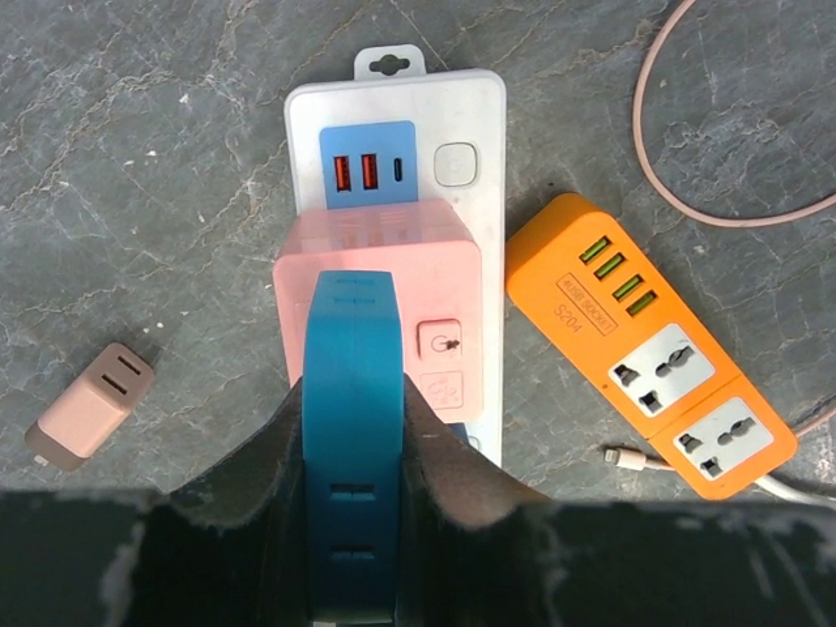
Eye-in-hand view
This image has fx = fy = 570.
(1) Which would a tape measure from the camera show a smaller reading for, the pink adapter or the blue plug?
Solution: the blue plug
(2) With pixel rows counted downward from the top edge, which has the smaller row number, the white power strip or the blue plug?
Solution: the white power strip
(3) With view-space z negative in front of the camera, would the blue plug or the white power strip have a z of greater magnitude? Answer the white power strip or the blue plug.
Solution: the white power strip
